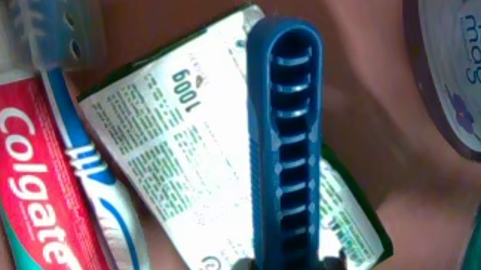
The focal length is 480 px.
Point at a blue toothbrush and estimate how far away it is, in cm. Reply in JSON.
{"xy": [284, 45], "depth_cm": 7.8}
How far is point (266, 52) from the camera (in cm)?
7.6
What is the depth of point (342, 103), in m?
0.168
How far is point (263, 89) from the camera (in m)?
0.078
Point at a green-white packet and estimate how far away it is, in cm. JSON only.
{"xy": [165, 112], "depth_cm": 12.7}
